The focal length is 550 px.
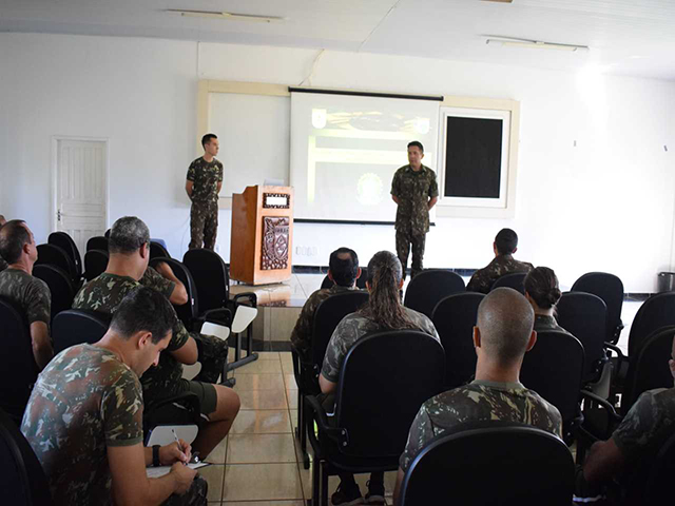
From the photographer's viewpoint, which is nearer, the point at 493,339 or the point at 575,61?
the point at 493,339

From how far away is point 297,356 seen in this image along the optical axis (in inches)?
106

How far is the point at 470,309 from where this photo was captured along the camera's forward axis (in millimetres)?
2697

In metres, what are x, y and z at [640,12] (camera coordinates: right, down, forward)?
(3.29, -2.61, 5.99)

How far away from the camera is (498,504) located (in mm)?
1098

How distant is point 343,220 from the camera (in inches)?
331

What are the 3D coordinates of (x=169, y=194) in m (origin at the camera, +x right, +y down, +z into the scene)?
(-2.43, -0.85, 7.99)

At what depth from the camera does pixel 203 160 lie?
6.71m

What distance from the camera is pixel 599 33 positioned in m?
6.79

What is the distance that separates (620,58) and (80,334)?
330 inches

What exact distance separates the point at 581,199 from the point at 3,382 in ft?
28.5

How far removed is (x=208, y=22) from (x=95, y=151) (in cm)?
256

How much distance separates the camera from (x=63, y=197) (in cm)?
793

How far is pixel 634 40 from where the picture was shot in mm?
7059

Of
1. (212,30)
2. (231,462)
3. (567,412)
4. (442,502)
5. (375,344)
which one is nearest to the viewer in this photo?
(442,502)

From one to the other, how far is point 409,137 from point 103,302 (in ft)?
22.6

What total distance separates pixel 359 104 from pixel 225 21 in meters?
2.33

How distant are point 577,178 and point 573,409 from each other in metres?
7.63

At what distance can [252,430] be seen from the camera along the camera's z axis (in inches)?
118

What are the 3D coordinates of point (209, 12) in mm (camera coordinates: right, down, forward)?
(-1494, -2810, 6445)

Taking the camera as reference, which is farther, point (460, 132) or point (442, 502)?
point (460, 132)

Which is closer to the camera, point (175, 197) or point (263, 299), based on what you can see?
point (263, 299)

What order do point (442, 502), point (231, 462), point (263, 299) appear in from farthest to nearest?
point (263, 299) → point (231, 462) → point (442, 502)
